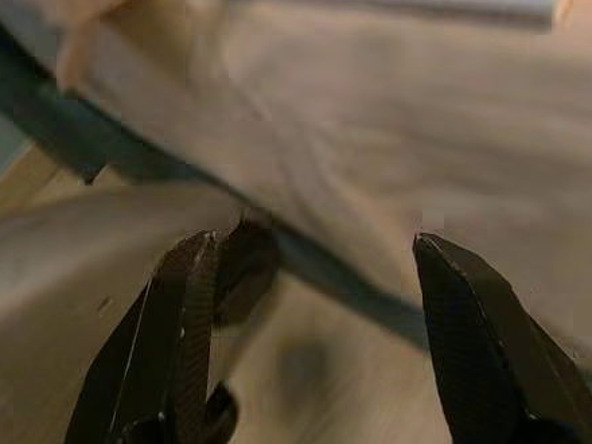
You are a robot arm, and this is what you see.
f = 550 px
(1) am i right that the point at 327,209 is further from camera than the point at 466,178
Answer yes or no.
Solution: yes
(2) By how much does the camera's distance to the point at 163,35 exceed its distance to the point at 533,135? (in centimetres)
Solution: 12.1cm
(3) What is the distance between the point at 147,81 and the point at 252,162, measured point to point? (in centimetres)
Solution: 10.0cm
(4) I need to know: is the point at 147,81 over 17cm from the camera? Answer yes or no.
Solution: yes
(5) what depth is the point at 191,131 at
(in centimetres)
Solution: 40.4cm
